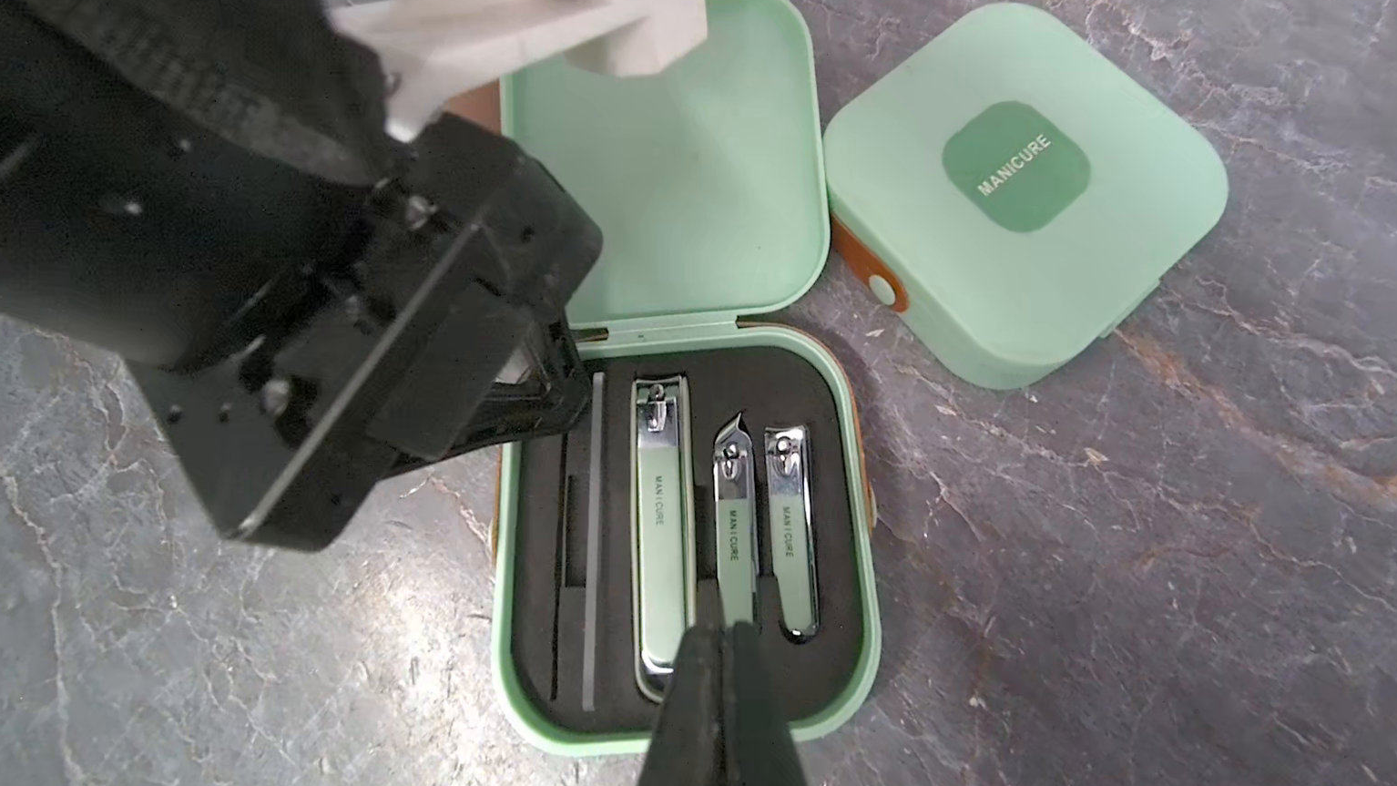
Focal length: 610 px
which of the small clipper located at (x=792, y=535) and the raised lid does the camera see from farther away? The raised lid is more distant.
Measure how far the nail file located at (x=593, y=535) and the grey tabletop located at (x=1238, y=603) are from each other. approx 19.2 cm
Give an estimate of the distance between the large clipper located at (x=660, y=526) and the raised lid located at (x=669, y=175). They're about 10.8 cm apart.
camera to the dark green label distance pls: About 20.4 cm.
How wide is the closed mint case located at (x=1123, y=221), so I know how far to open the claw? Around 10.8 cm, I'd say.
